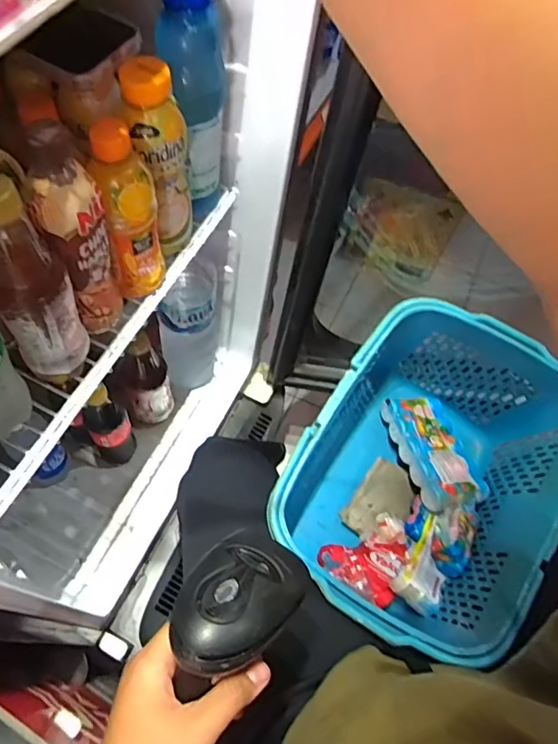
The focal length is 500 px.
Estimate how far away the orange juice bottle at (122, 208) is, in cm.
43.6
